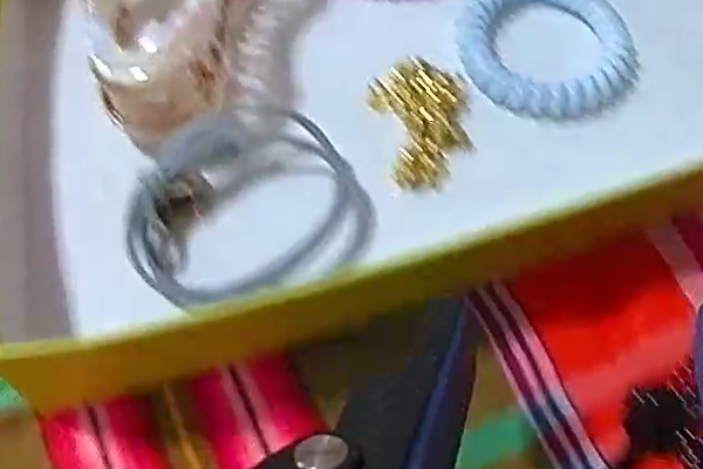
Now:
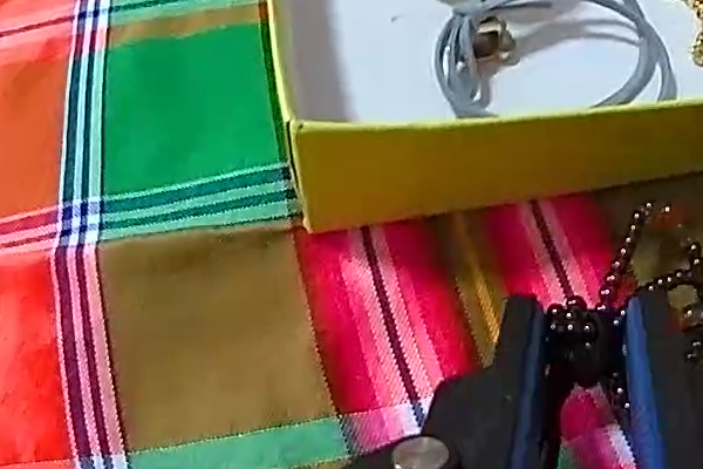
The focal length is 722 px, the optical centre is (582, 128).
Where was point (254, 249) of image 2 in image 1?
[9, 430]
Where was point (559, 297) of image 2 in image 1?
[257, 454]
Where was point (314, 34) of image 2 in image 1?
[38, 209]
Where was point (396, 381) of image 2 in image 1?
out of view
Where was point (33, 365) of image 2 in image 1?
out of view
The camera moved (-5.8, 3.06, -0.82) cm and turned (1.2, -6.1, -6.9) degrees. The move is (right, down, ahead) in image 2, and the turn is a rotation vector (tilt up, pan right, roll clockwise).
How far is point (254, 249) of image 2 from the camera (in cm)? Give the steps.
Same point in image 1: (9, 430)
Lens distortion: too large to triangulate
Depth: about 13.3 cm
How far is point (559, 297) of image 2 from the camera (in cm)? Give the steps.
Same point in image 1: (257, 454)
Lens distortion: too large to triangulate
Depth: about 14.5 cm
